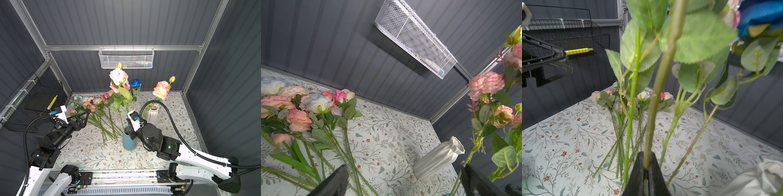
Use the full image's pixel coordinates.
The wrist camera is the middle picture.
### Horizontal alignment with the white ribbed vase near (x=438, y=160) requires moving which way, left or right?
Right.

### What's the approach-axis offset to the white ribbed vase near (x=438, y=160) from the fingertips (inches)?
10.4 in.

